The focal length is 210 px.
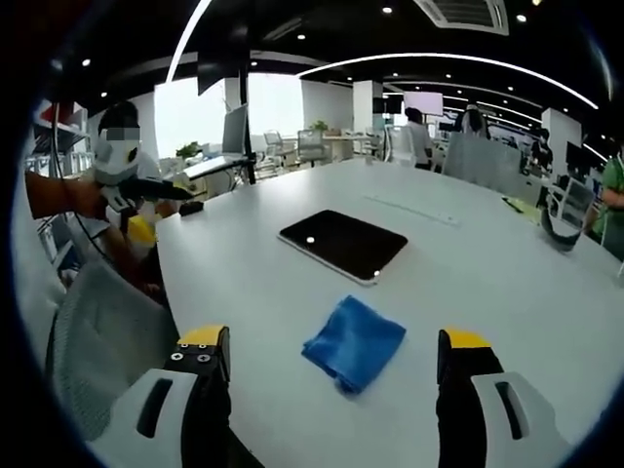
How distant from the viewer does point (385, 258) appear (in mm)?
342

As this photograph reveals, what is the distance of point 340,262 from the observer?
1.116 feet

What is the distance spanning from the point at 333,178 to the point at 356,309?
2.195ft

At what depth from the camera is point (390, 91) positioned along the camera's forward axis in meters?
5.627

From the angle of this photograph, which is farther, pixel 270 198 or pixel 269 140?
pixel 269 140

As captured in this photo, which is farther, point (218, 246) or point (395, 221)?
point (395, 221)

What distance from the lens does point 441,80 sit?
154.17 inches

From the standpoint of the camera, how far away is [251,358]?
199 millimetres

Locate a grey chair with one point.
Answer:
(107, 331)

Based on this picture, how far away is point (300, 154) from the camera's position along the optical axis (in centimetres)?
366.6

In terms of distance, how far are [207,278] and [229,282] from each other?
5.1 centimetres

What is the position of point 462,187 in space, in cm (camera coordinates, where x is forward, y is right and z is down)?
(74.5, 61.6, -22.7)

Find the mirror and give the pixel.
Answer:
[343,242]

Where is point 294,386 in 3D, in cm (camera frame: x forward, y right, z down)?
(17.2, -3.0, 15.3)

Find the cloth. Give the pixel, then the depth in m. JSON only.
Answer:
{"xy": [354, 341], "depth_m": 0.199}

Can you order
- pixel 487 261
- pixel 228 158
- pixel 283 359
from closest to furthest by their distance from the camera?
1. pixel 283 359
2. pixel 487 261
3. pixel 228 158

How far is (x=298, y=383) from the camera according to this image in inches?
6.88

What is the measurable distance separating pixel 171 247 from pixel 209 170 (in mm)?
442

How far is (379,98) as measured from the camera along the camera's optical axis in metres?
3.440

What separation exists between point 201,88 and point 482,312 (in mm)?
1481
